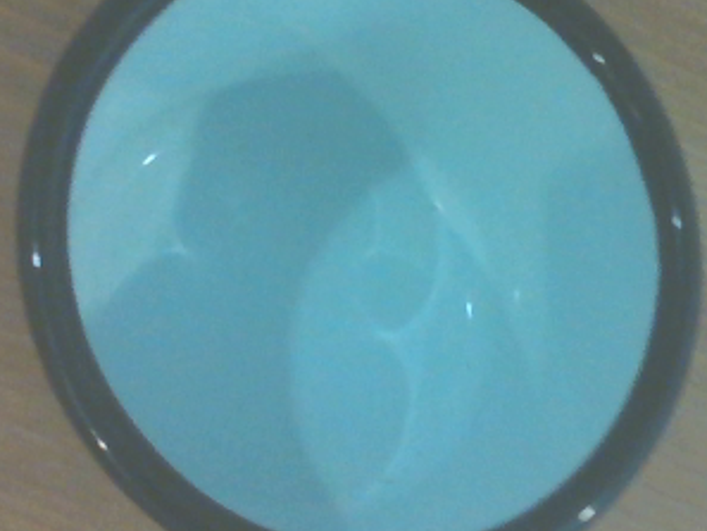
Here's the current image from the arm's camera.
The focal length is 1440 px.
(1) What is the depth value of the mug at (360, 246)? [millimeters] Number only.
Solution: 242
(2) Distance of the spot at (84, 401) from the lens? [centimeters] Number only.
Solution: 18.3
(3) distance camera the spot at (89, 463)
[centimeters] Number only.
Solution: 24.8
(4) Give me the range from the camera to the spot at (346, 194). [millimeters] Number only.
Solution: 241
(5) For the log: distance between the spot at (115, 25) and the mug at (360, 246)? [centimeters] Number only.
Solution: 7.3
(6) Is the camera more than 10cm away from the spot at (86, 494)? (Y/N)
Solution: Y
